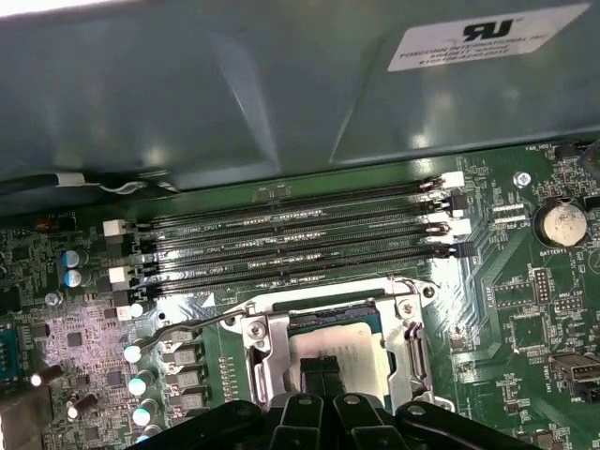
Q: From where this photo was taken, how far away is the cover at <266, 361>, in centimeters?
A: I'd estimate 16.8cm.
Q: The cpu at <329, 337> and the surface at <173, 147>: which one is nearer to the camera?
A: The surface at <173, 147> sits closer.
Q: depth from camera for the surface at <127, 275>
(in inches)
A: Maybe 6.2in.
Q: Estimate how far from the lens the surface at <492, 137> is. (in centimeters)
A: 15.9cm or so.
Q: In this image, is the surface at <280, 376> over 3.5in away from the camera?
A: yep
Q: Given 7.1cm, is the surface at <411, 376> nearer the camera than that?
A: nope
